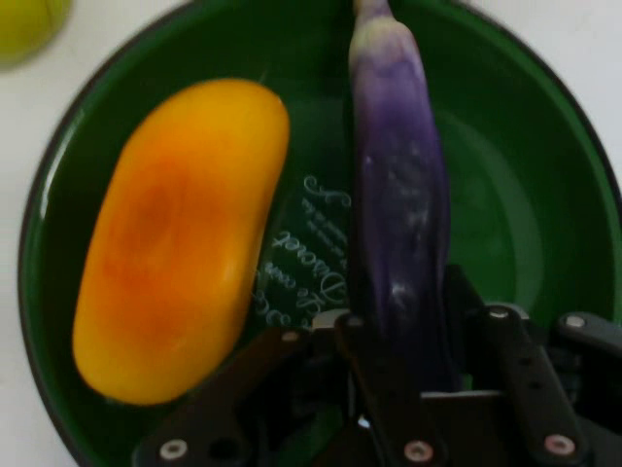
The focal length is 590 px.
If you cut the photo in half but wanted to keep the mango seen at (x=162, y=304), which half would you throw away, right or left?
right

Which half, bottom or top, does the mango occupy after the frame is given a three-quarter turn anticlockwise?
top

